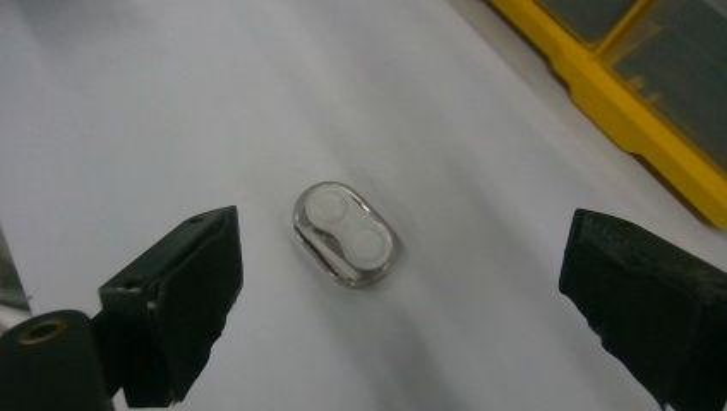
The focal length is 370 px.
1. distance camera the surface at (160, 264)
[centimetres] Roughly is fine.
7
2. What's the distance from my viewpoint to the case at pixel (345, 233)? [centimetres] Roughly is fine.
20
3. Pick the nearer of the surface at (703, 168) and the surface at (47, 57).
surface at (703, 168)
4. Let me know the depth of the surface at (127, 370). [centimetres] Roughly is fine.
6
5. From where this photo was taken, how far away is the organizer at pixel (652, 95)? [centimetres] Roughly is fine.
22
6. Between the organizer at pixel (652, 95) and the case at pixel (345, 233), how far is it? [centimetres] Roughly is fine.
20
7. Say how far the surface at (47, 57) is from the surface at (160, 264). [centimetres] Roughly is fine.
29
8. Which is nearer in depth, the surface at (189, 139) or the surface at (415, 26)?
surface at (189, 139)
